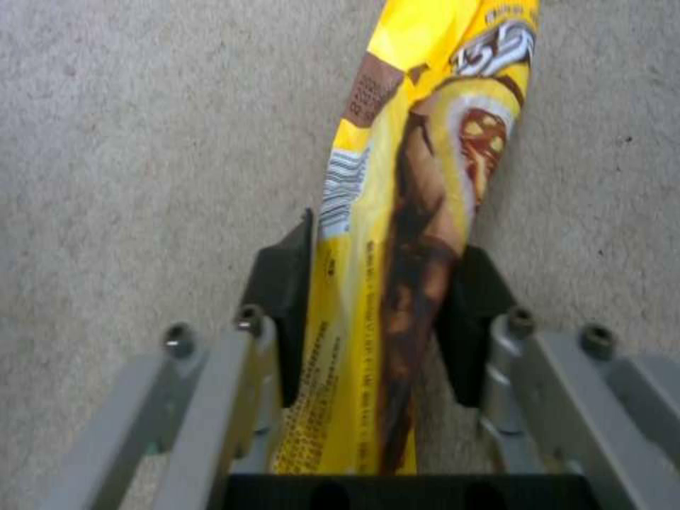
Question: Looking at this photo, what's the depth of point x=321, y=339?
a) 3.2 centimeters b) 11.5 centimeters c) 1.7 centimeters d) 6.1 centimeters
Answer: b

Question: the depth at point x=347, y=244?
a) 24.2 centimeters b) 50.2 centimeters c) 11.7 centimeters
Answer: c

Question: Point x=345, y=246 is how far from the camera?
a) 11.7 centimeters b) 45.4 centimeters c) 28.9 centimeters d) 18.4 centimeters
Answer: a

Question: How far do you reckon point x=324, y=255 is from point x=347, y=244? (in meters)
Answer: 0.010 meters

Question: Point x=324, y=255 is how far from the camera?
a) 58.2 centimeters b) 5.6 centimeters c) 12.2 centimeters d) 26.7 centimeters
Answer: c

